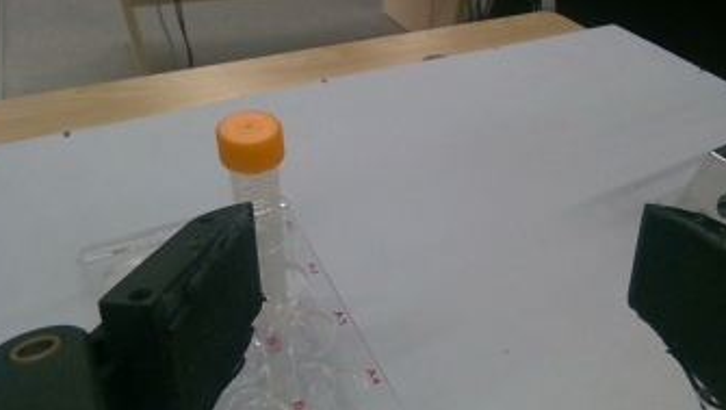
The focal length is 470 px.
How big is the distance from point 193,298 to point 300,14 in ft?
7.90

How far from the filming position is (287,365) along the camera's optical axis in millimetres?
150

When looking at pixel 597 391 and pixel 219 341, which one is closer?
pixel 219 341

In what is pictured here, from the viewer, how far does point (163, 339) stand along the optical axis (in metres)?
0.07

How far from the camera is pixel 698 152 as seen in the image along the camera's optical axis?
375 millimetres

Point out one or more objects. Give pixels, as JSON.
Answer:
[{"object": "clear plastic rack", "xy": [336, 395]}]

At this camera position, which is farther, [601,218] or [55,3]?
[55,3]

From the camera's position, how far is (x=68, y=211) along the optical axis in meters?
0.29

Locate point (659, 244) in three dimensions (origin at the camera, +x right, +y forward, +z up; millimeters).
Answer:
(57, 86, -7)

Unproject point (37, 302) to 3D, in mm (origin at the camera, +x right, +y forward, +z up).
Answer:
(-161, 243, -49)

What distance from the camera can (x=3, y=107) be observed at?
0.40 m

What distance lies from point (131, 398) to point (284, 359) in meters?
0.09

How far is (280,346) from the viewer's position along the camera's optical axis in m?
0.15

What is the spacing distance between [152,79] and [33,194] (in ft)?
0.60

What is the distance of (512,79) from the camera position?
1.476 ft

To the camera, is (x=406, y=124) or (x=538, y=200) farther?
(x=406, y=124)

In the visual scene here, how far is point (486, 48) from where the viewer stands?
1.778ft

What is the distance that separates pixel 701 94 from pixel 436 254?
14.60 inches
